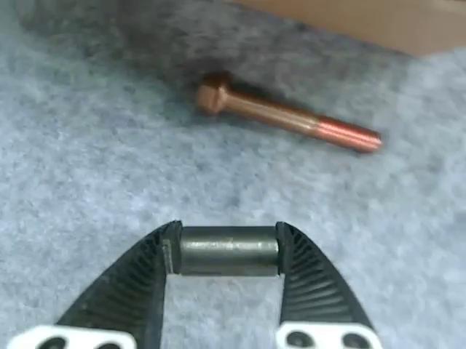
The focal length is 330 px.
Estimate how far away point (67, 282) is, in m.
0.15
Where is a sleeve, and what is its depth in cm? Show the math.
Location: (227, 253)
Edge pixels: (180, 251), (278, 251)
Apparent span = 278 - 180 = 98 px
Physical span ≈ 3.2 cm
Depth = focal length × physical span / apparent span = 330 × 3.2 / 98 = 10.8 cm
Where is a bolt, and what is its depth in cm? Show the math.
Location: (284, 120)
Edge pixels: (198, 88), (379, 134)
Apparent span = √((379 - 198)² + (134 - 88)²) = 187 px
Physical span ≈ 7.2 cm
Depth = focal length × physical span / apparent span = 330 × 7.2 / 187 = 12.7 cm
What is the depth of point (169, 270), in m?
0.11
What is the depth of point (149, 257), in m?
0.10
